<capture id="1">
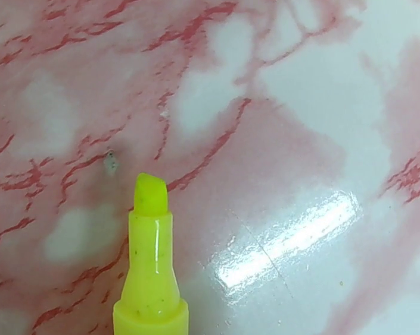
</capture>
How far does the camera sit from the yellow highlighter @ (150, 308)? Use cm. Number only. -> 7.2
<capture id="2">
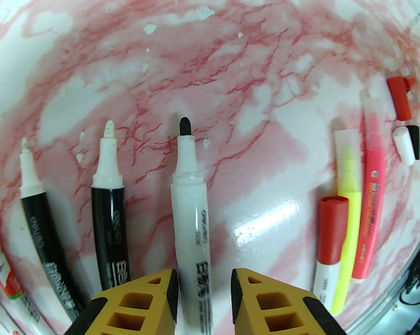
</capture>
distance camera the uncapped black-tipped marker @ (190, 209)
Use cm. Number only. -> 8.4
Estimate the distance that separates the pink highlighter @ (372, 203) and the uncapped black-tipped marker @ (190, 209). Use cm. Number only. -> 11.9
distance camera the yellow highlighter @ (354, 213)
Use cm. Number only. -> 10.3
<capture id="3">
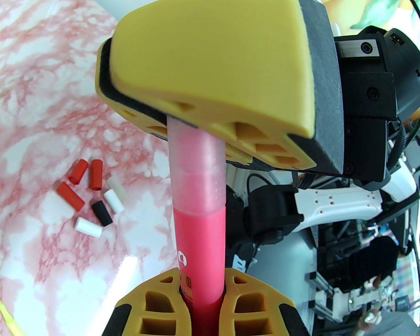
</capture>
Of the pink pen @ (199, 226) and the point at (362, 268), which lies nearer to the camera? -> pink pen @ (199, 226)
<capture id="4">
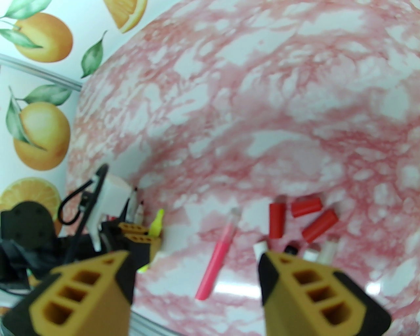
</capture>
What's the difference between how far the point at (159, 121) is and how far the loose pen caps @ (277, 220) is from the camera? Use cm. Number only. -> 17.0
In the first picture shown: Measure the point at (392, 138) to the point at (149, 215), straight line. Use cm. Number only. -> 6.8
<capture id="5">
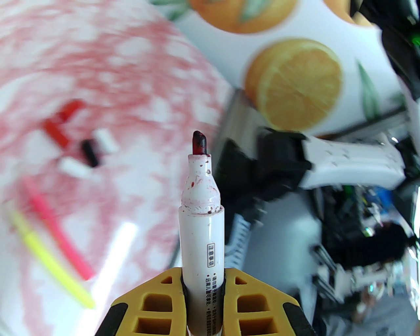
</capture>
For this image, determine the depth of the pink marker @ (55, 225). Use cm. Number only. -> 16.3
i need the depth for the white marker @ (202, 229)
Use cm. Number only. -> 6.8
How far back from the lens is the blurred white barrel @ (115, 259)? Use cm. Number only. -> 20.9
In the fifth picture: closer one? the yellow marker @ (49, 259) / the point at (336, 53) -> yellow marker @ (49, 259)
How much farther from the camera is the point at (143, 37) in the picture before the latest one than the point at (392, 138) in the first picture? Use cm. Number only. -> 40.3
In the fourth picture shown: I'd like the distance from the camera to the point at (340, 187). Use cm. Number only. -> 18.1
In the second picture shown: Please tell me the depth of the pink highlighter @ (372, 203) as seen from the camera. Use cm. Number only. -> 11.1
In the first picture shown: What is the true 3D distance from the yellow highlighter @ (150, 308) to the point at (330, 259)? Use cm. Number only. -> 5.0
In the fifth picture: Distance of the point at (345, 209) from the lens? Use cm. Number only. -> 286.6
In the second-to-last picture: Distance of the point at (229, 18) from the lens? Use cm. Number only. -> 32.0
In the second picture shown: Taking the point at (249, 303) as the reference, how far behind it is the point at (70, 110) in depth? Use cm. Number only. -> 2.1
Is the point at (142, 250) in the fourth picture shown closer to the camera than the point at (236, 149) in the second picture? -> no
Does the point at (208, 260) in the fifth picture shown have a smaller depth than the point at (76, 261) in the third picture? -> yes
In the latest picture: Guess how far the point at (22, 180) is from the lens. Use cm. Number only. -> 15.7
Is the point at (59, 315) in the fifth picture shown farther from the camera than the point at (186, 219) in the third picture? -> yes
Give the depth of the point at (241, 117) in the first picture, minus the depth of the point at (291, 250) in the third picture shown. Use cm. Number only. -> -50.7
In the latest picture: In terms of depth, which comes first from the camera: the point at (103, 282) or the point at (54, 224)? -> point at (54, 224)
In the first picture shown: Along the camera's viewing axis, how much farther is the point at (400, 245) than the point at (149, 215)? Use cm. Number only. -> 3.1
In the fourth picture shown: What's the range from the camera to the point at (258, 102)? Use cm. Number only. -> 26.0
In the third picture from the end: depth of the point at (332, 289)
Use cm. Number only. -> 70.5
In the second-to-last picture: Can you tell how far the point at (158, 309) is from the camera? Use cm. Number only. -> 29.8
